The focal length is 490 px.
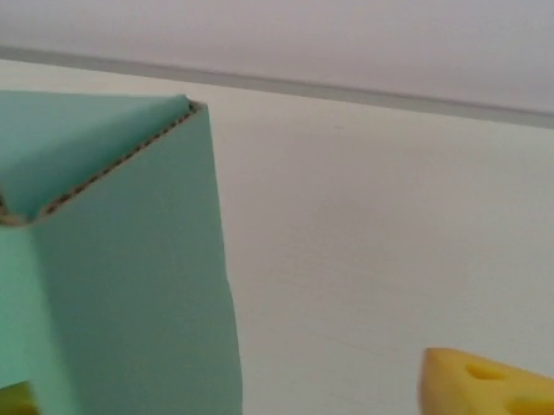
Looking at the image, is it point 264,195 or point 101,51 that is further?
point 101,51

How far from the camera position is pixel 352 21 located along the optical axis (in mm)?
426

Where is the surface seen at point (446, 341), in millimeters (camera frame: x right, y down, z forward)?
(96, 76, 276)

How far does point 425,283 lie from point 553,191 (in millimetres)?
116

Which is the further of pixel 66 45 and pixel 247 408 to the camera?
pixel 66 45

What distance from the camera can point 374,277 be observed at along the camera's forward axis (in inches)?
12.17

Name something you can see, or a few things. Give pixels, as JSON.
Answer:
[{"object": "paper box", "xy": [128, 296]}]

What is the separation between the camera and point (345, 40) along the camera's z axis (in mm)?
441

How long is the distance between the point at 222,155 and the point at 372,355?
0.205 m

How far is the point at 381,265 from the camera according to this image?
0.314 metres

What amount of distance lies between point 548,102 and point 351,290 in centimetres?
24.2

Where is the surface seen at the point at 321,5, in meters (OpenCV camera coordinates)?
(0.040, -0.182, 0.426)

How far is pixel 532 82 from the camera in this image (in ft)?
1.312

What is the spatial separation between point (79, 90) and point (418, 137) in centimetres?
34.7

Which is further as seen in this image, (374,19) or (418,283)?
(374,19)

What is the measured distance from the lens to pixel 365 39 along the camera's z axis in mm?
434

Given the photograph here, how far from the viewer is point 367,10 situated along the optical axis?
415mm

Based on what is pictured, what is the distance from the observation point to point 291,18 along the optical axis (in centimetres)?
44.5
